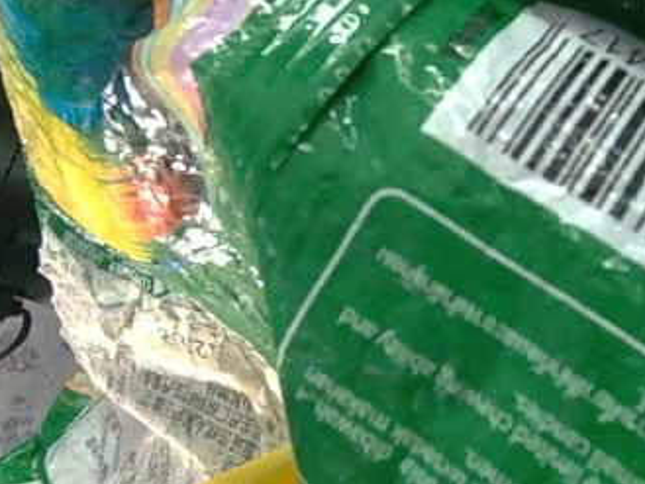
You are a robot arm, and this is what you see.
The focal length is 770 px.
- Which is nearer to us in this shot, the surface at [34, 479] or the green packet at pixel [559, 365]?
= green packet at pixel [559, 365]
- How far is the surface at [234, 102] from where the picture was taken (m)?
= 0.063
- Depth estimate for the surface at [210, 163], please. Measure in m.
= 0.069
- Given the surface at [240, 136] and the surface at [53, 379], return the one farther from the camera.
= surface at [53, 379]
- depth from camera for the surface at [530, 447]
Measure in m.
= 0.054
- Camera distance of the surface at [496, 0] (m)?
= 0.061
